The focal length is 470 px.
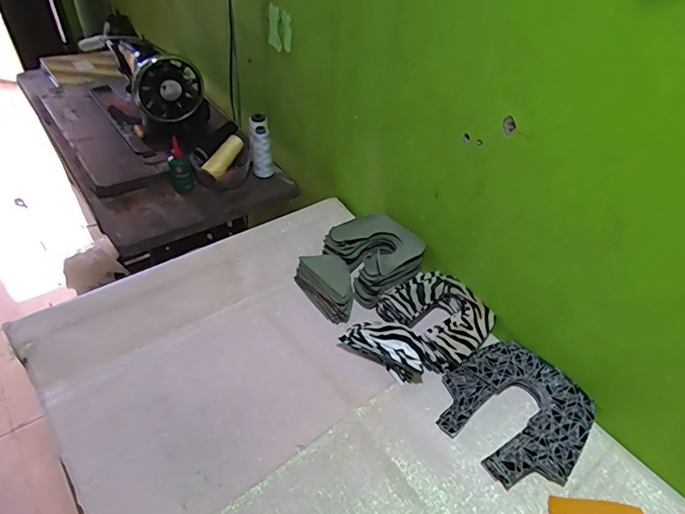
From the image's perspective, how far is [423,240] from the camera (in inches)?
33.38

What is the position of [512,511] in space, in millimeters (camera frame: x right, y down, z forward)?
(212, 316, 572)

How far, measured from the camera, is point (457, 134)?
0.679m

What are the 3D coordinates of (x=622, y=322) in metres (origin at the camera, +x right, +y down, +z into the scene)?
(0.357, 0.083, 0.577)

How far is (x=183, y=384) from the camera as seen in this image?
0.692 meters

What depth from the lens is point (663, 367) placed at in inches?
21.89

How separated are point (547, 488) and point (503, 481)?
0.058 metres

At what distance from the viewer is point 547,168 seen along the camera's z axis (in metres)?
0.583

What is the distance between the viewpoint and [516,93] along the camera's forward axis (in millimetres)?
581

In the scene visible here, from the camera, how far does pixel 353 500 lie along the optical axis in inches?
22.65

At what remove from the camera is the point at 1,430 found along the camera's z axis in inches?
55.73

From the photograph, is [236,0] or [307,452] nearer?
[307,452]

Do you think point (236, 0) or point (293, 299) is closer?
point (293, 299)

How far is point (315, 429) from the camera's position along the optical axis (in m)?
0.645

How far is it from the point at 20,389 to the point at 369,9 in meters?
1.574

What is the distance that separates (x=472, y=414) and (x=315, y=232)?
453mm

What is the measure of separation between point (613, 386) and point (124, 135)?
1.141m

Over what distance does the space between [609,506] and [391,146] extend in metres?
0.627

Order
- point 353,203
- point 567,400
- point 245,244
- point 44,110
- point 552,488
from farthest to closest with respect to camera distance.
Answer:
point 44,110 → point 353,203 → point 245,244 → point 567,400 → point 552,488

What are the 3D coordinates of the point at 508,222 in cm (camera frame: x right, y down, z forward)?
(24.1, -5.0, 66.8)

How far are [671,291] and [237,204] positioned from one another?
0.794 m

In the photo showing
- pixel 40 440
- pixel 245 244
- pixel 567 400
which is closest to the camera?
pixel 567 400
